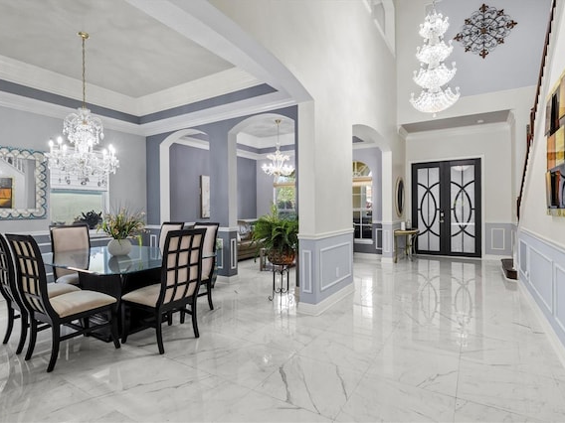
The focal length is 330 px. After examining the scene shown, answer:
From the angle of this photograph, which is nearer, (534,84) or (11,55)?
(11,55)

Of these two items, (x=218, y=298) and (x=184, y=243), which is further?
(x=218, y=298)

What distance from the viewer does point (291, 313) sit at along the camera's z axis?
3.93 m

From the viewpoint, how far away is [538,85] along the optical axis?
12.4ft

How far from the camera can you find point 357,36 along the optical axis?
5.10 m

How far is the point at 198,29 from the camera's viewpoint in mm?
2904

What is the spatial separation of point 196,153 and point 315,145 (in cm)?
491

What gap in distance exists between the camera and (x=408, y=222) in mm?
7860

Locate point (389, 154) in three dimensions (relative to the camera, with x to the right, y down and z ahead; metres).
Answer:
(2.28, -1.22, 7.00)

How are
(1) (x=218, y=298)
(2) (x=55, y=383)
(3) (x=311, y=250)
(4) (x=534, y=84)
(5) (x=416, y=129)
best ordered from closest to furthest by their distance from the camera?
1. (2) (x=55, y=383)
2. (3) (x=311, y=250)
3. (1) (x=218, y=298)
4. (4) (x=534, y=84)
5. (5) (x=416, y=129)

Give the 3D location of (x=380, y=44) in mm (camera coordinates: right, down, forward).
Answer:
(1877, -3208, 6298)

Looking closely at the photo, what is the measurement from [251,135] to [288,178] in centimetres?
163

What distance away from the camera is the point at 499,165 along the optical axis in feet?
23.6

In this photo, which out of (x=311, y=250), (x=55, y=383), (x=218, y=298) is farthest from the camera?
(x=218, y=298)

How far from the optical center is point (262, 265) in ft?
21.2

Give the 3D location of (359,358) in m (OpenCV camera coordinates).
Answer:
(0.64, 1.22, 2.73)

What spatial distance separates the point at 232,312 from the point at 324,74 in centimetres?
309

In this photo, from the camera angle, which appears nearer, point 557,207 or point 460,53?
point 557,207

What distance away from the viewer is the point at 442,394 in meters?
2.19

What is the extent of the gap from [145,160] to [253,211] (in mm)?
4011

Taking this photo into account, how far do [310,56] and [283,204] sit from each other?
253 inches

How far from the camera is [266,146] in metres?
9.81

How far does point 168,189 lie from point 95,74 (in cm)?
229
